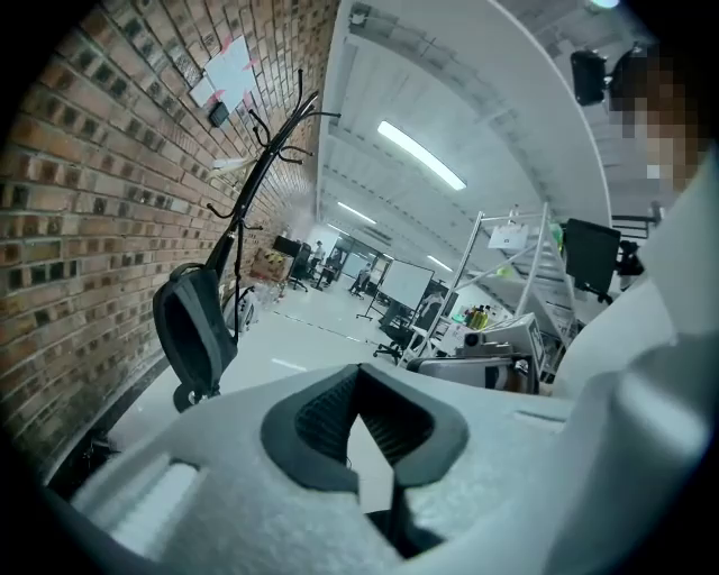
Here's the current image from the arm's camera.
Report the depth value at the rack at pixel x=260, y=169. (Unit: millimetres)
Roughly 539 millimetres
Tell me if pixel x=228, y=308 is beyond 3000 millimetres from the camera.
Nope
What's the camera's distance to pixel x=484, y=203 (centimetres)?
Roughly 215.7 centimetres
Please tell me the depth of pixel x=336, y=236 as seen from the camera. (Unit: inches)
Roughly 167.0 inches
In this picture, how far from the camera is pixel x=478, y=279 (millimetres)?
Roughly 1100 millimetres
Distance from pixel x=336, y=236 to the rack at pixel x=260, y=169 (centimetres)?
Roughly 379.6 centimetres
